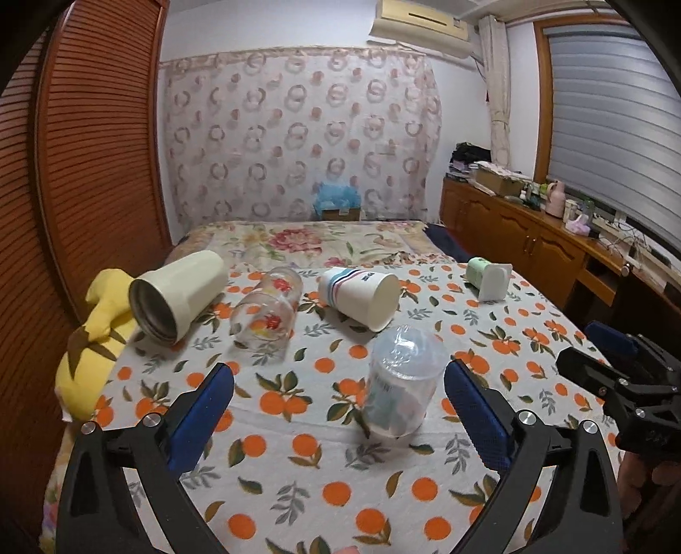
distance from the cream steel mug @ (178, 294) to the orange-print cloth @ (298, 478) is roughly 22 centimeters
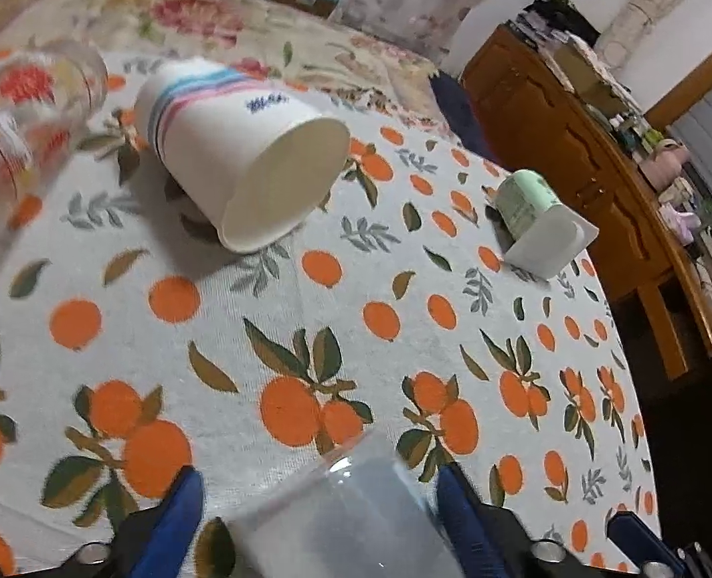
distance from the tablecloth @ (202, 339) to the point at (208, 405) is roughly 3 centimeters
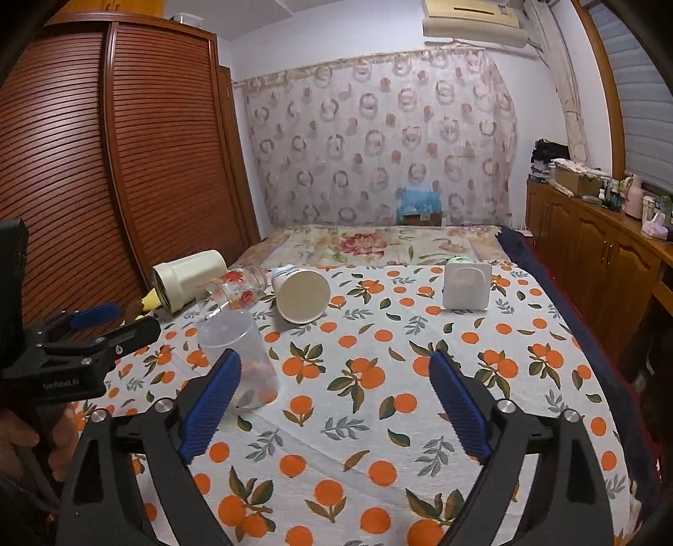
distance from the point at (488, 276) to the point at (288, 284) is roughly 25 centimeters
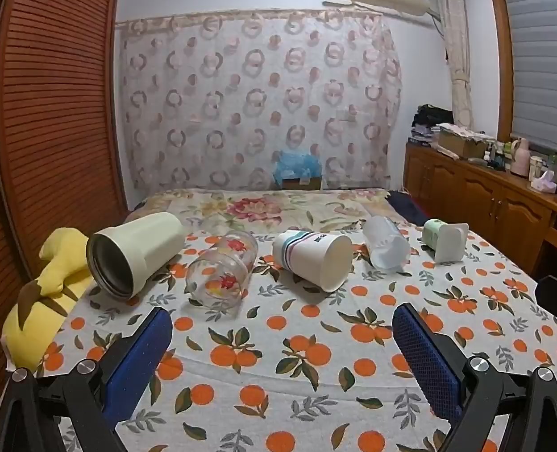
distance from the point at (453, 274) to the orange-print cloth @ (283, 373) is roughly 29 centimeters
